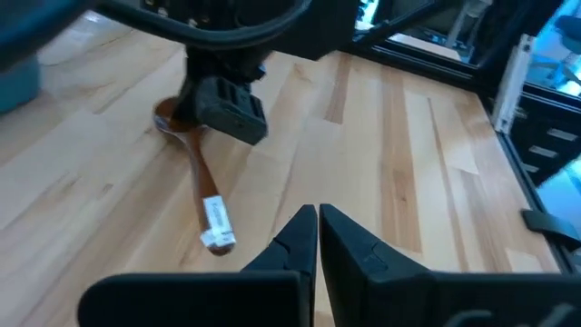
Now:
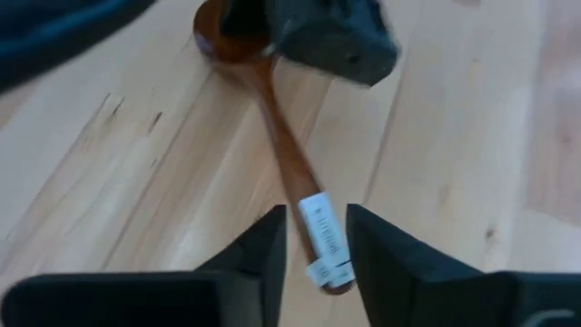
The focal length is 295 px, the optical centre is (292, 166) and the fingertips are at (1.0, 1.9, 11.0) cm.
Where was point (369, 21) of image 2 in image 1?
[249, 109]
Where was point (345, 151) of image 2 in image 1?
[254, 208]
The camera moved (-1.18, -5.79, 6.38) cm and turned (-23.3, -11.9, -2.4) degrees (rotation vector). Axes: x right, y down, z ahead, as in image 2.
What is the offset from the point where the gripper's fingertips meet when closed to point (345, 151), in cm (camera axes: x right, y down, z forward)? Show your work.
Match in image 1: (254, 208)
Lens distortion: small
Corrected for the turn = (254, 208) rotated by (23.3, 11.9, 2.4) degrees = (317, 85)
Parallax in y = 85 - 151 = -66 px
Pixels from centre = 85 - 166 = -81 px
Depth = (focal length · move down - pixels from centre · move ahead) / parallax = (295 · (-5.79) - (-81) · 6.38) / (-66) = (-1708.05 - (-516.78)) / (-66) = -1191.27 / (-66) = 18.0 cm
Right of the camera = (x - centre x) · depth / focal length = (345 - 292) · 18.0 / 295 = 3.2 cm
Down from the camera = (y - centre y) · depth / focal length = (151 - 166) · 18.0 / 295 = -0.9 cm
Offset = (right, down, depth) - fingertips = (3.2, -0.9, 18.0) - (1.0, 1.9, 11.0) = (2.2, -2.8, 7.0) cm
Between the fingers? no
